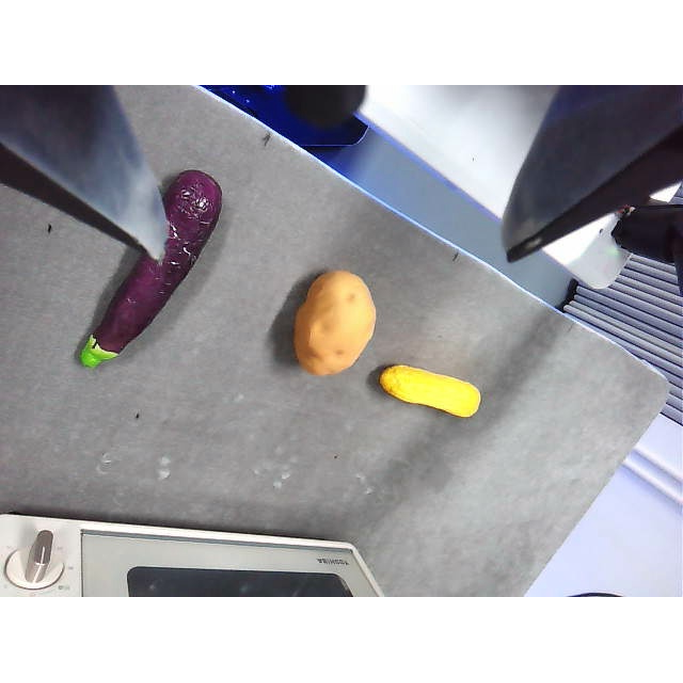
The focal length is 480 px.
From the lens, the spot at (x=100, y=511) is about 0.429 m away.
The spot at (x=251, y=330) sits 0.418 m from the camera.
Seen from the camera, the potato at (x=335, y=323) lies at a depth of 0.385 m.
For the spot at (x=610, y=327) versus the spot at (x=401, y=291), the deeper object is the spot at (x=610, y=327).
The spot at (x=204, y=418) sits 0.435 m from the camera.
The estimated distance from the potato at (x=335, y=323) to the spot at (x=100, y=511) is 0.269 m.
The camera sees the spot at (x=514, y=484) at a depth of 0.697 m.
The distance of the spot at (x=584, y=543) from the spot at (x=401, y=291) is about 1.184 m.
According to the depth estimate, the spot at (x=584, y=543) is 1.297 m from the camera.
